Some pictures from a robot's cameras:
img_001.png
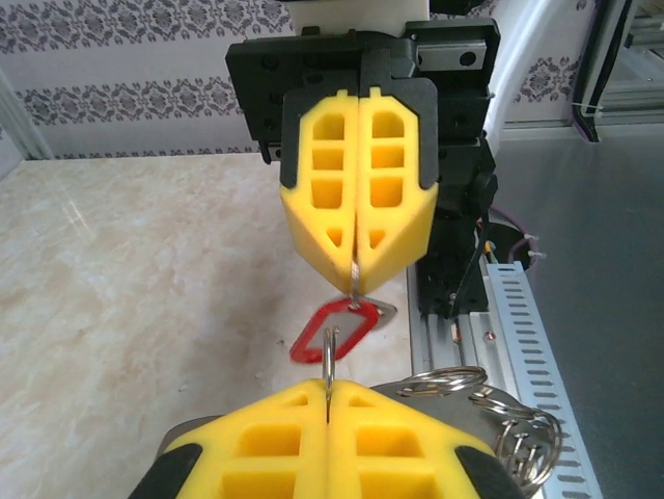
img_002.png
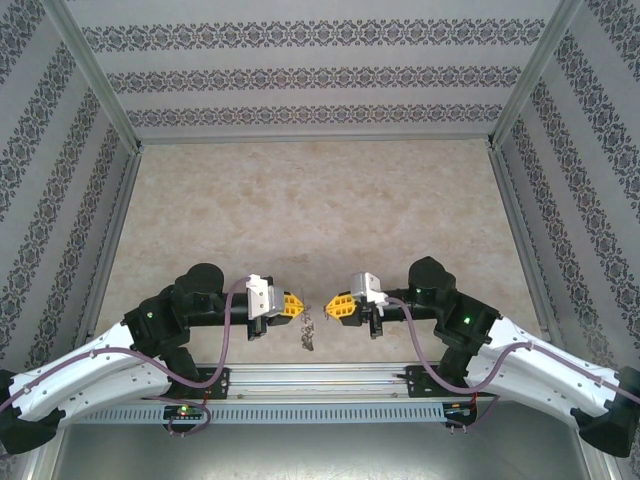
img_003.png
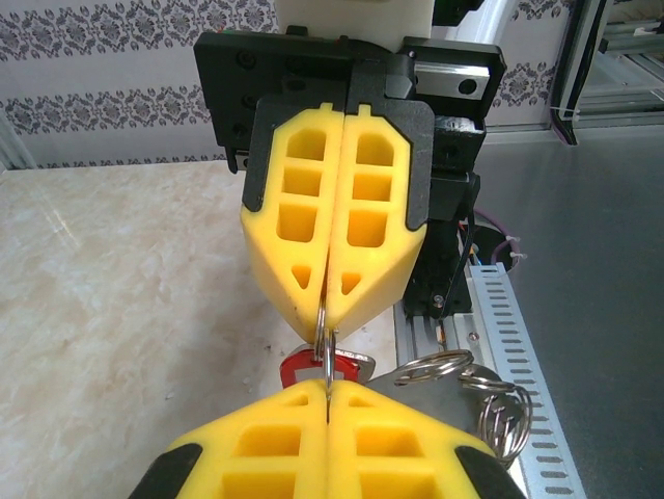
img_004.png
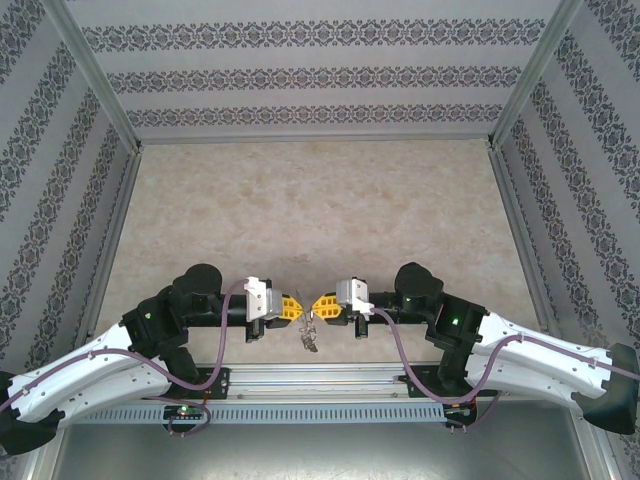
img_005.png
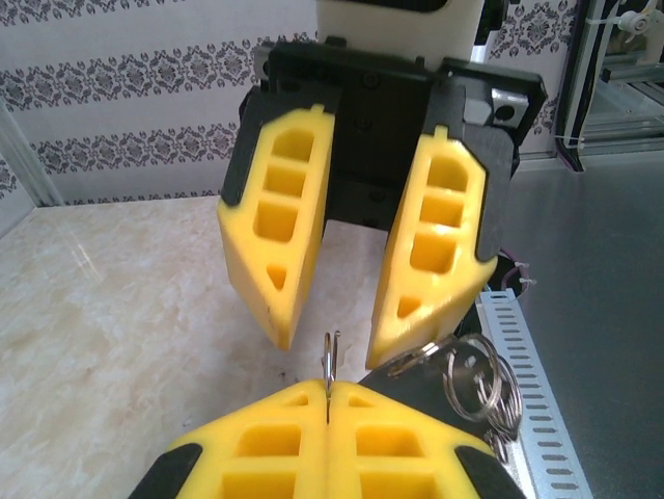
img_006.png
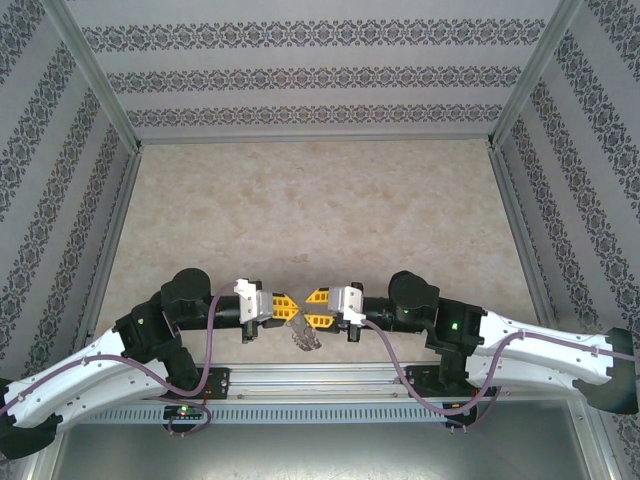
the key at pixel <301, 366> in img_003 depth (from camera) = 11 centimeters
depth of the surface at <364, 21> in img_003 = 13 centimeters
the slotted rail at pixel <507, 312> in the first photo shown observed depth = 41 centimeters
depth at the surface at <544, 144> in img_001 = 63 centimeters
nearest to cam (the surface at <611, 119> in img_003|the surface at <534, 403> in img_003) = the surface at <534, 403> in img_003
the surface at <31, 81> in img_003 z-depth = 72 centimeters
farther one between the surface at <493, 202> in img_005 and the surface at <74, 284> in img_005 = the surface at <74, 284> in img_005
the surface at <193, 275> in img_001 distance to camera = 50 centimeters
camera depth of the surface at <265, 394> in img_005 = 41 centimeters
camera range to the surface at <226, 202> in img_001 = 61 centimeters
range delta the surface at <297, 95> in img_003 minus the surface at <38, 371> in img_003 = -30 centimeters
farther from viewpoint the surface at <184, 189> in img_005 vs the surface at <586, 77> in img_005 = the surface at <184, 189> in img_005
